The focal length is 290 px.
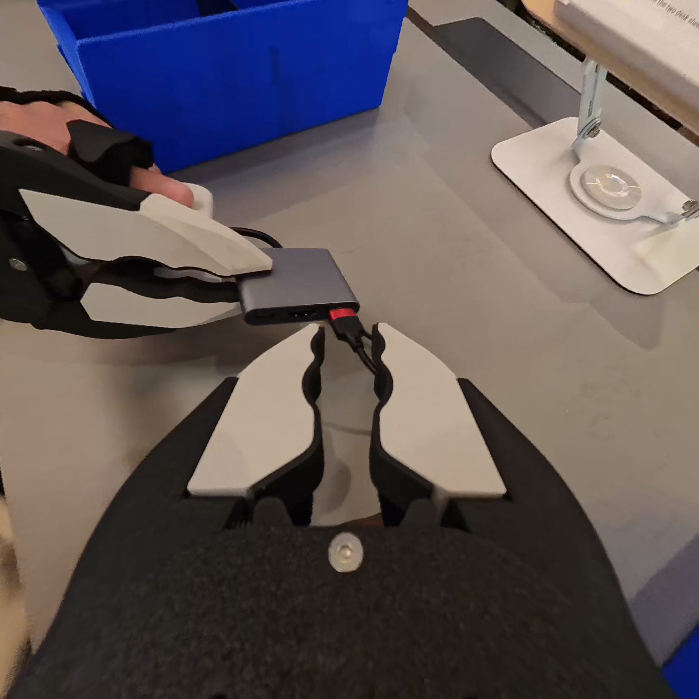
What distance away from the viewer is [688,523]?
0.660 feet

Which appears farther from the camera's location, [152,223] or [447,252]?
[447,252]

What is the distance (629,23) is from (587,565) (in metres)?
0.30

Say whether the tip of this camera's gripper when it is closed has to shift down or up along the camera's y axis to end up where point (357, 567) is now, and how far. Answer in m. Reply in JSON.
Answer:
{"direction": "down", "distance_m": 0.046}

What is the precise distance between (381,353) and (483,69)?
0.52 meters

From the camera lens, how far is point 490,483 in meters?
0.06

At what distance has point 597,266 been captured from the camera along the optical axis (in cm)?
28.3

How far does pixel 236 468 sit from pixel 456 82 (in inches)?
20.44

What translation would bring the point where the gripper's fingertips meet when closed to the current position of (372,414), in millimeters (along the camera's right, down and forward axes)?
(18, 57, 69)

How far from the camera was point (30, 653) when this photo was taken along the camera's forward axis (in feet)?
0.78

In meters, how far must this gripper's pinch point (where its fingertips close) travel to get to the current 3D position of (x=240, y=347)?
0.12

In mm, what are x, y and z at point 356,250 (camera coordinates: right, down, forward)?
(6, -90, 268)

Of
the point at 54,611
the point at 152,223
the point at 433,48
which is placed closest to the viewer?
the point at 152,223

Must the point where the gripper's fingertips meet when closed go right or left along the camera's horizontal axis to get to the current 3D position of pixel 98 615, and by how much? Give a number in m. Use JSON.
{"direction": "left", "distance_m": 0.038}

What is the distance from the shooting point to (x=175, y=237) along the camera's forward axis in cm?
12.4

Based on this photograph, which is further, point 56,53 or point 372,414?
point 56,53

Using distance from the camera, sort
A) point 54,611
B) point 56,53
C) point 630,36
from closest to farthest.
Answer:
point 54,611, point 630,36, point 56,53

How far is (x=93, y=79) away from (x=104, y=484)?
0.27 m

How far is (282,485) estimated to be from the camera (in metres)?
0.07

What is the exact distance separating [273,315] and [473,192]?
28.2 cm

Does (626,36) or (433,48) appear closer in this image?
(626,36)

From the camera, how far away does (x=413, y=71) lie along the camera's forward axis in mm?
386

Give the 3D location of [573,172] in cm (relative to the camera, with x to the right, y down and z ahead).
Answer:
(24.4, -19.2, 31.9)

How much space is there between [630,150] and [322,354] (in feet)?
1.60

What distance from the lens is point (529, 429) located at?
218mm

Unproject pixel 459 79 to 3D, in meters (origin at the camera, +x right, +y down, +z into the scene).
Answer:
(0.146, -0.358, 0.388)

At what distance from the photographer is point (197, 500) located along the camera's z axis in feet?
0.20
